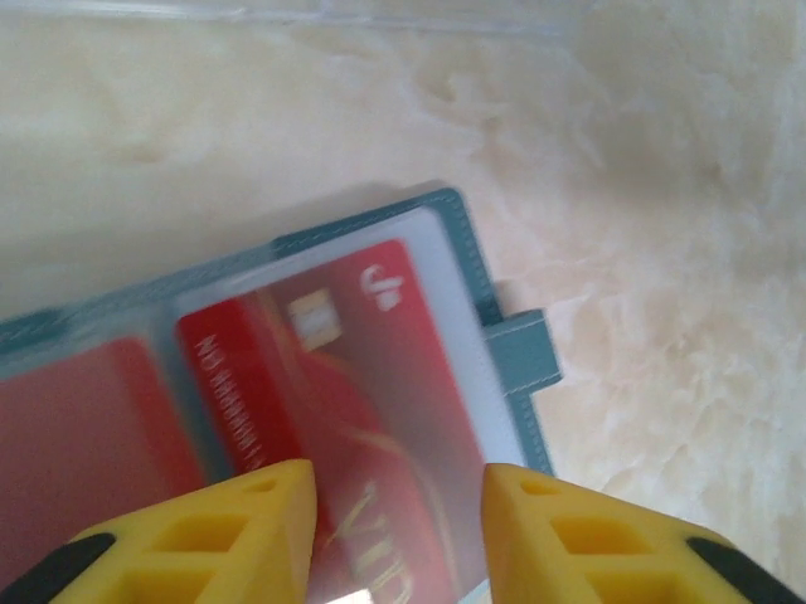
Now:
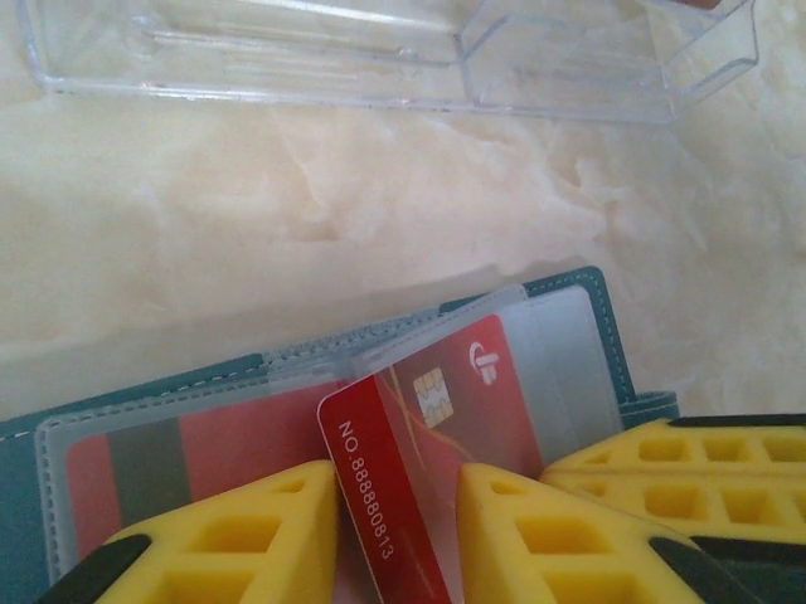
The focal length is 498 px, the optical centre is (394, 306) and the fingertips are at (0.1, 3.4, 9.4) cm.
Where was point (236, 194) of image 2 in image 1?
[31, 115]
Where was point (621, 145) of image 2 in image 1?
[503, 58]
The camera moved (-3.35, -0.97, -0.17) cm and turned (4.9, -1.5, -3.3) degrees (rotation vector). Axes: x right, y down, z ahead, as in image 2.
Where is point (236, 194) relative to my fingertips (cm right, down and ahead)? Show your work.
In image 1: (31, 115)
Lens distortion: small
Without the rotation = (31, 115) rotated by (-4.9, 1.5, 3.3) degrees = (71, 146)
Shift in x = 71 - 236 = -165 px
Pixels from centre = 71 - 394 = -323 px
Depth = (focal length · move right - pixels from centre · move ahead) / shift = (498 · (-3.35) - (-323) · (-0.17)) / (-165) = (-1668.3 - 54.91) / (-165) = -1723.21 / (-165) = 10.4 cm
Right of the camera = (x - centre x) · depth / focal length = (236 - 394) · 10.4 / 498 = -3.3 cm
Down from the camera = (y - centre y) · depth / focal length = (194 - 306) · 10.4 / 498 = -2.3 cm
Offset = (right, down, depth) - fingertips = (-3.3, -2.3, 10.4) - (0.1, 3.4, 9.4) = (-3.4, -5.7, 1.0) cm
Between the fingers? no
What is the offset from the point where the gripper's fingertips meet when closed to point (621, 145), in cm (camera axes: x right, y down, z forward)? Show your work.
In image 1: (503, 58)
Lens distortion: small
Without the rotation = (503, 58) rotated by (-4.9, 1.5, 3.3) degrees = (525, 114)
Shift in x = 525 - 621 = -96 px
Pixels from centre = 525 - 394 = 131 px
Depth = (focal length · move right - pixels from centre · move ahead) / shift = (498 · (-3.35) - 131 · (-0.17)) / (-96) = (-1668.3 - (-22.27)) / (-96) = -1646.03 / (-96) = 17.1 cm
Right of the camera = (x - centre x) · depth / focal length = (621 - 394) · 17.1 / 498 = 7.8 cm
Down from the camera = (y - centre y) · depth / focal length = (145 - 306) · 17.1 / 498 = -5.5 cm
Offset = (right, down, depth) - fingertips = (7.8, -5.5, 17.1) - (0.1, 3.4, 9.4) = (7.7, -8.9, 7.7) cm
Between the fingers? no
